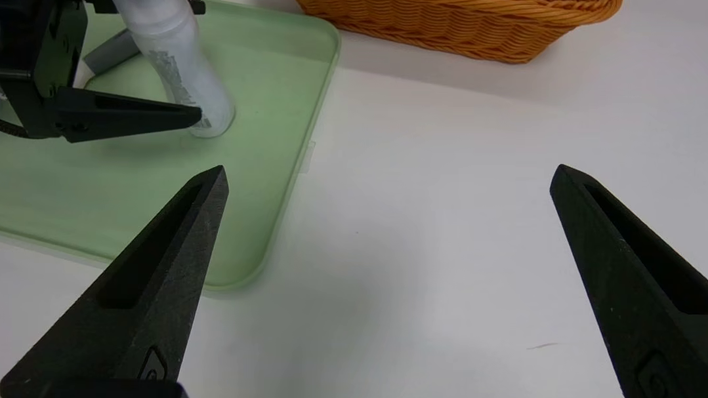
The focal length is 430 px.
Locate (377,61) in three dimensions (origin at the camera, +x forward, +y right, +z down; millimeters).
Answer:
(398, 22, -128)

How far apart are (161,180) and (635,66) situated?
43.5cm

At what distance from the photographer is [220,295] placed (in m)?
0.300

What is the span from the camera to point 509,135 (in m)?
0.361

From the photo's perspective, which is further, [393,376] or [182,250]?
[393,376]

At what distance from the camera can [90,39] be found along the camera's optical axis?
0.405 metres

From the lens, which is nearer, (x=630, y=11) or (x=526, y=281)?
(x=526, y=281)

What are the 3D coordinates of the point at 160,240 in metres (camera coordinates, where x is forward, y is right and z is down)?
(0.089, -0.041, 0.009)

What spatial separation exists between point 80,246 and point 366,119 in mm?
245

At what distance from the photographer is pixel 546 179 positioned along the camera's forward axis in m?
0.343

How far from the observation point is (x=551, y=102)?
377 millimetres

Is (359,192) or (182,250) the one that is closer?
(182,250)

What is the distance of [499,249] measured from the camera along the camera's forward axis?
315 mm

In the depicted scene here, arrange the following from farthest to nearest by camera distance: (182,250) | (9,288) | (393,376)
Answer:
(9,288) → (393,376) → (182,250)

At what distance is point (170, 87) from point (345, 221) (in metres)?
0.159

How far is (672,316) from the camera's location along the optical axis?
0.226ft

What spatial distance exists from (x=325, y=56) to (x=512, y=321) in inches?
10.87

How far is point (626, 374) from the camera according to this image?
0.081 meters

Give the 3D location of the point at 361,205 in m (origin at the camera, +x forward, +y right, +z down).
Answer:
(0.331, 0.006, 0.005)

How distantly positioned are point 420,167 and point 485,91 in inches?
4.03

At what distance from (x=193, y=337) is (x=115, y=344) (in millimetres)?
246

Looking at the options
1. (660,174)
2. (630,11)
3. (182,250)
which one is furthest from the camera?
(630,11)

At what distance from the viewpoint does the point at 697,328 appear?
67 millimetres
